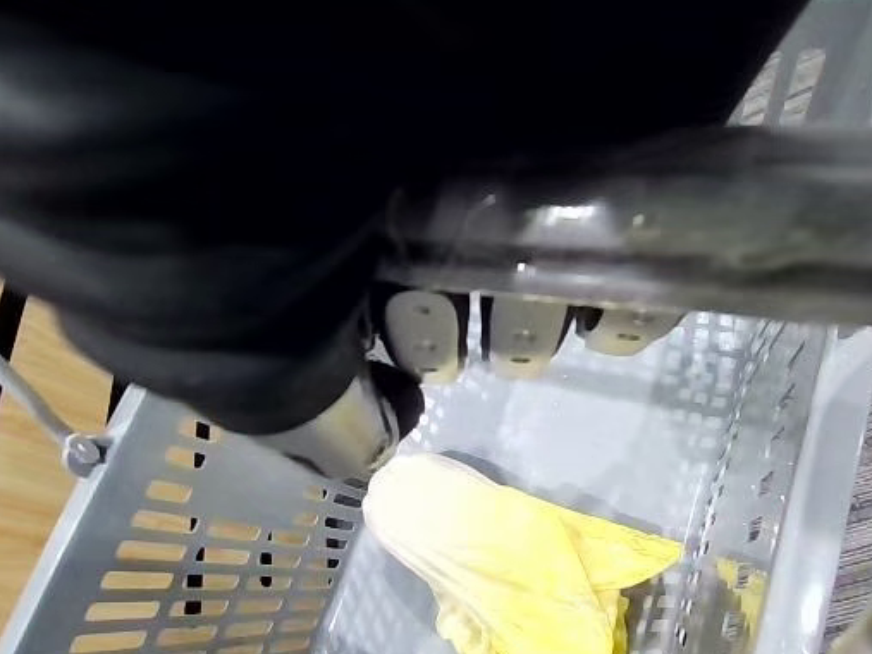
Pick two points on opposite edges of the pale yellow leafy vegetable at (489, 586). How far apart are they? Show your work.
Physical size ~ 14.8 cm
Opposite edges: (384, 548), (628, 637)
Size in the image = sqrt((628 - 384)**2 + (637 - 548)**2) = 260 px
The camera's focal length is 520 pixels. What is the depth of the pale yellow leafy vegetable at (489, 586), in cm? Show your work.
Distance from the camera = focal length * physical size / size in the image = 520 * 14.8 / 260 = 29.6 cm
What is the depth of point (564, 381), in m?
0.347
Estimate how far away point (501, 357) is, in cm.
10.1
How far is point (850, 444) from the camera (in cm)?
12.1
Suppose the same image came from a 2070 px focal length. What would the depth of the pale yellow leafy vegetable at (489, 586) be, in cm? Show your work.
Distance from the camera = focal length * physical size / size in the image = 2070 * 14.8 / 260 = 117.8 cm
